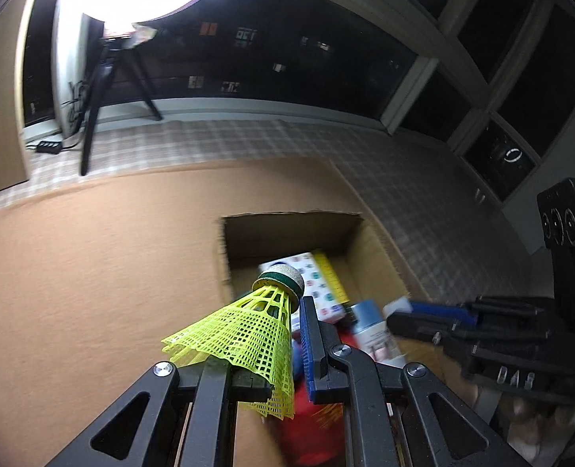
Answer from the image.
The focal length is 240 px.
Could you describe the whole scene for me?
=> A black gripper holds a yellow shuttlecock above an open box with assorted items inside, on a brown surface. A black tripod stands farther back near dark windows, and another black mechanical device reaches in from the right.
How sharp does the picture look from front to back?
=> The gripper and what it holds look fairly sharp, while much of the rest is blurred.
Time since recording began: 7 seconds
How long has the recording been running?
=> It has been running for 7 seconds.
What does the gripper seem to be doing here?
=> It seems to be holding a shuttlecock over an open box of items, either putting it in or taking it out.
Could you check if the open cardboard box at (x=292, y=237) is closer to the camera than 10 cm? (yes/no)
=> No
